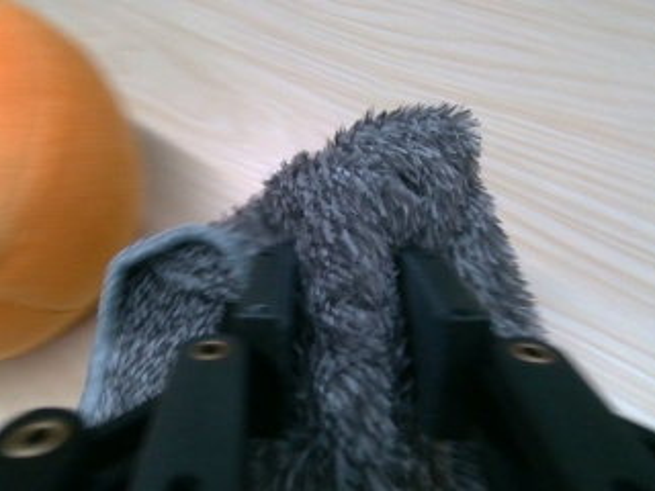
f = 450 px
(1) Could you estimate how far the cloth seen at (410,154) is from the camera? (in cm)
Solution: Roughly 10.1 centimetres from the viewpoint.
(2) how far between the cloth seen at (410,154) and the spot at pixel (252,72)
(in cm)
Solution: Close to 18.2 centimetres.
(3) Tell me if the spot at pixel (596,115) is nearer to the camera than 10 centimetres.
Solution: No
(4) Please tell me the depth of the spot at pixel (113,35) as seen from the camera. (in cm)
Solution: Somewhere near 28.5 centimetres.
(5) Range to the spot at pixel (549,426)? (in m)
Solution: 0.054 metres from the camera.
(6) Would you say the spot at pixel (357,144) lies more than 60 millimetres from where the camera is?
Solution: Yes
